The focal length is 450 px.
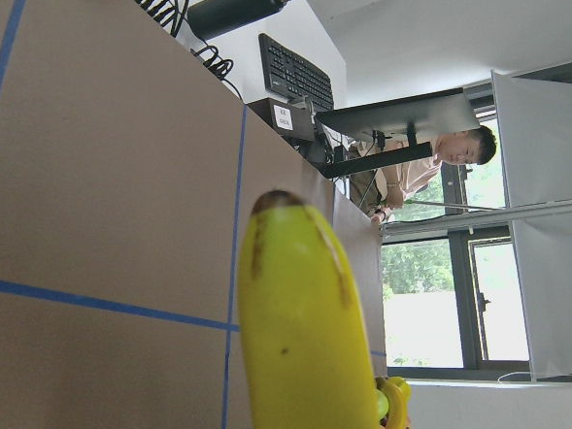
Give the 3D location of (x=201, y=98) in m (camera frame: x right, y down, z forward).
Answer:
(-0.132, -0.182, 0.702)

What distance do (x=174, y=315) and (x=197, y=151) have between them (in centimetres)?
24.4

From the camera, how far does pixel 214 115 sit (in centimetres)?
72.5

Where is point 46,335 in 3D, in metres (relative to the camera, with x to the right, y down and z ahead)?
(-0.230, 0.116, 0.428)

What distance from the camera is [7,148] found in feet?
1.371

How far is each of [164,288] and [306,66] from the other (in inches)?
38.00

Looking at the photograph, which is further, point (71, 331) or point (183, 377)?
point (183, 377)

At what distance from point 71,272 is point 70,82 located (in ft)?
0.683

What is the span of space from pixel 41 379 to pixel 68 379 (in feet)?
0.096

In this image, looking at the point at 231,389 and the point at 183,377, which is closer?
the point at 183,377

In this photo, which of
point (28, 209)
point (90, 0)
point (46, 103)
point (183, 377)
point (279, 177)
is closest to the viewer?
point (28, 209)

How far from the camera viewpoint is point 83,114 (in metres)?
0.499

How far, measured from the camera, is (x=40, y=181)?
443mm

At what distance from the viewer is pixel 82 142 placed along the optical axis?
494 millimetres

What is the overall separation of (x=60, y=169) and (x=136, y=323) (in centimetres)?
19.6

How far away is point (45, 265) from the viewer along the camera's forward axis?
0.436 meters

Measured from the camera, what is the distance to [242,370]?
702 millimetres

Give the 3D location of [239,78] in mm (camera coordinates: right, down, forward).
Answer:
(-105, -308, 1011)

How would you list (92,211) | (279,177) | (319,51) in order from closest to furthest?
1. (92,211)
2. (279,177)
3. (319,51)

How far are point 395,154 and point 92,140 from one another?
0.878 m

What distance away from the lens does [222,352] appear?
26.14 inches

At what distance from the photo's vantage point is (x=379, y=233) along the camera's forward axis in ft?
4.782

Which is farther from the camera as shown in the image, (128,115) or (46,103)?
(128,115)
